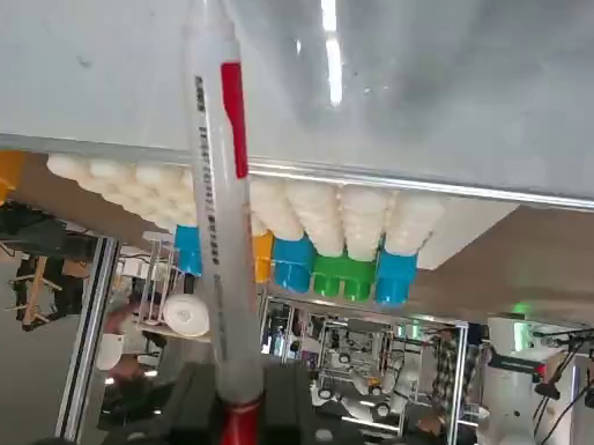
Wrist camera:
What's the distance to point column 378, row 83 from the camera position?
154 millimetres

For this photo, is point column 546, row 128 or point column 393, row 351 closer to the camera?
point column 546, row 128

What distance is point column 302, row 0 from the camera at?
122 millimetres

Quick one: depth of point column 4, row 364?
3409 millimetres

